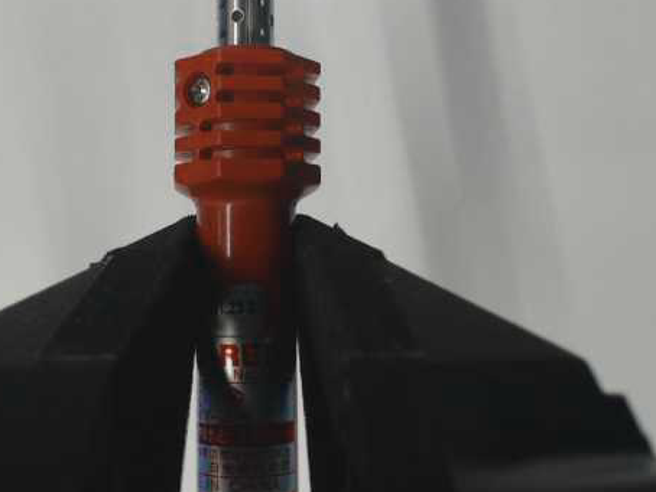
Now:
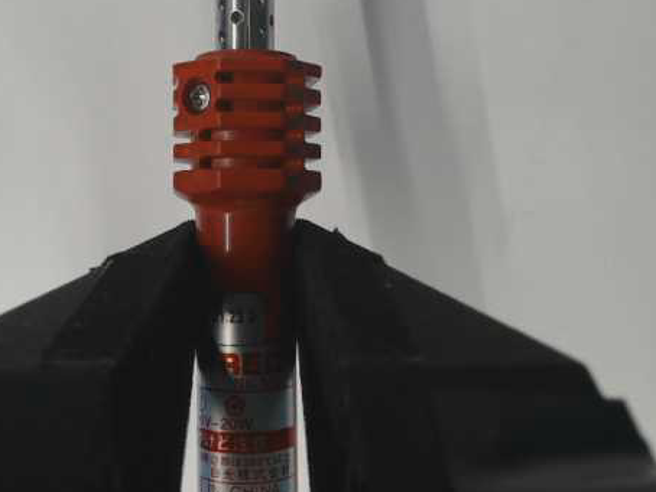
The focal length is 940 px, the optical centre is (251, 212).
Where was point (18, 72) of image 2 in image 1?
[32, 66]
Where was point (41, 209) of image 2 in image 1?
[51, 191]
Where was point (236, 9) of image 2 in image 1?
moved
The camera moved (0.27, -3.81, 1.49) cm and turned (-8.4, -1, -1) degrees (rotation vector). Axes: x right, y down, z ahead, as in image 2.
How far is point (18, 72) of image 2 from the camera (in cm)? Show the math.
In image 1: (32, 66)
Lens distortion: small
Without the rotation = (32, 66) rotated by (8.4, 1, 1) degrees = (46, -82)
Parallax in y = -82 - 72 = -154 px
Pixels from centre = -82 - 212 = -294 px
Depth = (focal length · move down - pixels from centre · move ahead) / parallax = (940 · (-3.81) - (-294) · 1.49) / (-154) = (-3581.4 - (-438.06)) / (-154) = -3143.34 / (-154) = 20.4 cm
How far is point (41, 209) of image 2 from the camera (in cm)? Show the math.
In image 1: (51, 191)
Lens distortion: small
Without the rotation = (51, 191) rotated by (8.4, 1, 1) degrees = (67, 49)
Parallax in y = 49 - 209 = -160 px
Pixels from centre = 49 - 212 = -163 px
Depth = (focal length · move down - pixels from centre · move ahead) / parallax = (940 · (-3.81) - (-163) · 1.49) / (-160) = (-3581.4 - (-242.87)) / (-160) = -3338.53 / (-160) = 20.9 cm
